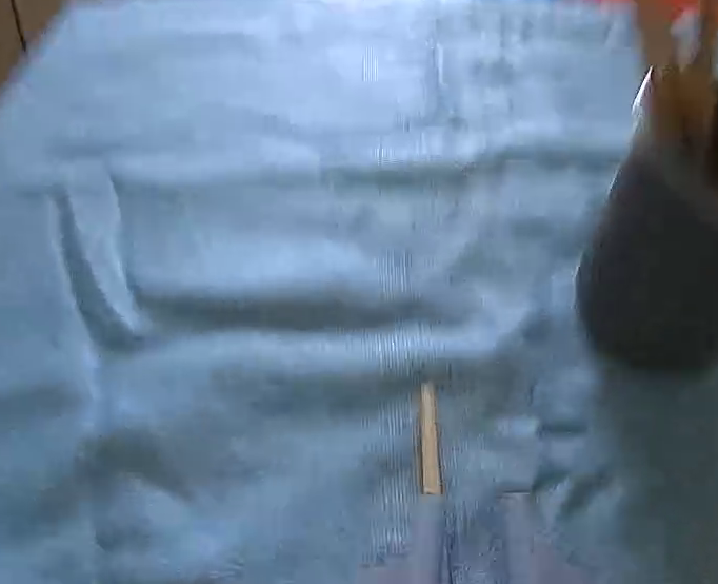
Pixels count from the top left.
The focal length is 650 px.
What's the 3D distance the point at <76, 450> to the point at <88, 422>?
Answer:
1.2 cm.
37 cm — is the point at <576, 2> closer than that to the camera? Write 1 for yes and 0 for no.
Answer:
0
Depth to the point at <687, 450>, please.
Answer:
22.1 cm.
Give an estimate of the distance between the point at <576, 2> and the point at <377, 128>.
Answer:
24.3 cm.
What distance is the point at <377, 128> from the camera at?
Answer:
34.2 cm.
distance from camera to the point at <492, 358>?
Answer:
24.8 cm.
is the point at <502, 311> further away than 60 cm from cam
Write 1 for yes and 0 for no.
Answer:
0
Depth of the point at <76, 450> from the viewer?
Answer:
22.2 cm.
